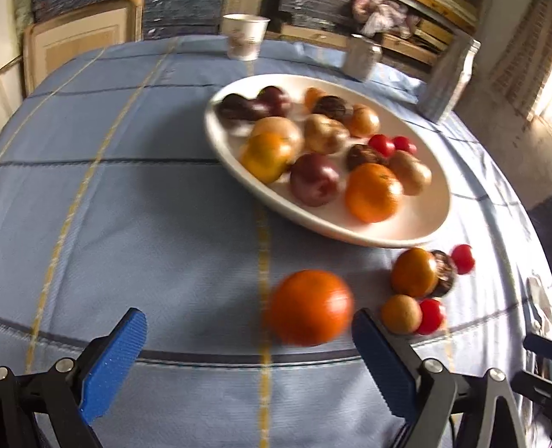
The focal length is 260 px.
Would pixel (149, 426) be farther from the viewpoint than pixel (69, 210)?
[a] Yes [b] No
b
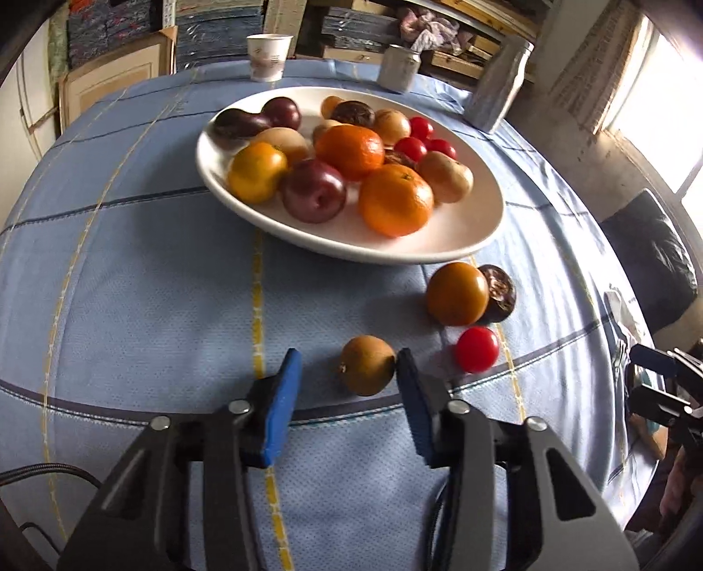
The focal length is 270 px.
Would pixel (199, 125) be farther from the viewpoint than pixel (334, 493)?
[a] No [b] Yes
b
